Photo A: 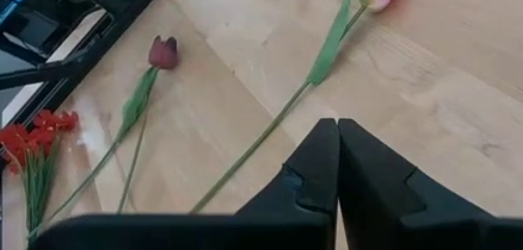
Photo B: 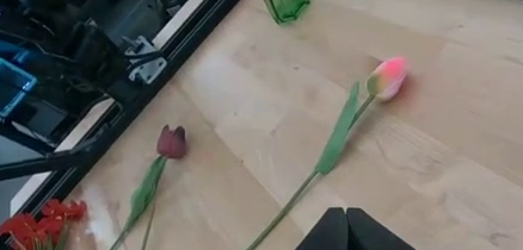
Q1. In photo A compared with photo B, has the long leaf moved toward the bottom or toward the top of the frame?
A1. toward the top

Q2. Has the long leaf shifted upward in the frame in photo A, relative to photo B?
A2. yes

